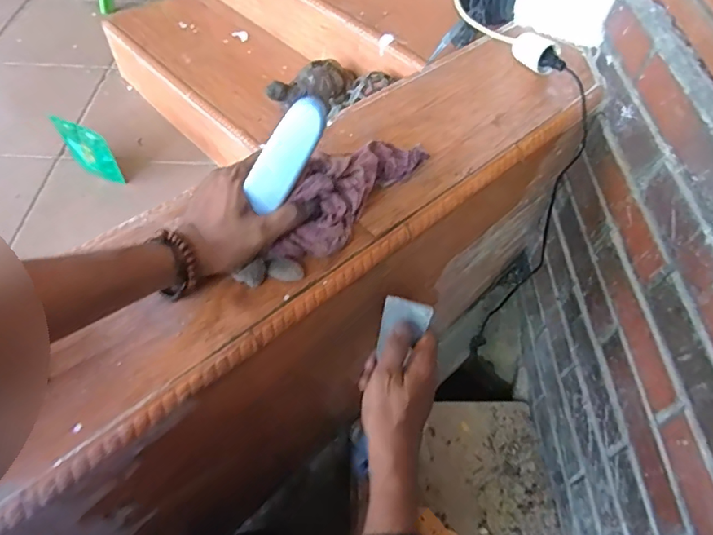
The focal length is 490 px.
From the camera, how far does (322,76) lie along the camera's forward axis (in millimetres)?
1046

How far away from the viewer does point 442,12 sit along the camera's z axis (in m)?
1.091

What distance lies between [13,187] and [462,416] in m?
1.144

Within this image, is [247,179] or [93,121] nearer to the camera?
[247,179]

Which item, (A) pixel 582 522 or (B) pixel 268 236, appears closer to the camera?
(B) pixel 268 236

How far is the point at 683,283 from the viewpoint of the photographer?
52.5cm

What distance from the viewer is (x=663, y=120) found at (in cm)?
57.1

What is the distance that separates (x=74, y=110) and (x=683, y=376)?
4.812ft

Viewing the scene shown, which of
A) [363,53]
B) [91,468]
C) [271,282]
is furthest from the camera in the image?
[363,53]

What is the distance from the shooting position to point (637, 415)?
1.941ft

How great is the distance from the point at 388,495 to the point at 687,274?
0.384 metres

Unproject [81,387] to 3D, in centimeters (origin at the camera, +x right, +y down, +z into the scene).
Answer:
(-22.5, 9.8, 40.5)

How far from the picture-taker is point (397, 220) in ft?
1.731

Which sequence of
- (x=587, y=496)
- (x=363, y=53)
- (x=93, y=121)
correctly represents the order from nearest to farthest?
(x=587, y=496), (x=363, y=53), (x=93, y=121)

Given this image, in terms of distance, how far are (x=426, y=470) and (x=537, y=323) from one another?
31.5 cm

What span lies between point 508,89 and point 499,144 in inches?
4.87

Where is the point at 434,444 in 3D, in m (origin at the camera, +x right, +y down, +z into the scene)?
(0.133, 0.301, 0.840)

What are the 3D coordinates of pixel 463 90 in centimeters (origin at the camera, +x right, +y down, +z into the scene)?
(14.4, -24.0, 66.9)

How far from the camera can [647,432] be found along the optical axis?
57.2cm

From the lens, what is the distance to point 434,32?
1.046 m

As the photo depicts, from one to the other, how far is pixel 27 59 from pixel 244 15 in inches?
27.23

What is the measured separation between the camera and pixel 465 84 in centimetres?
67.5

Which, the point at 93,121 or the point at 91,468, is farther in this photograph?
the point at 93,121
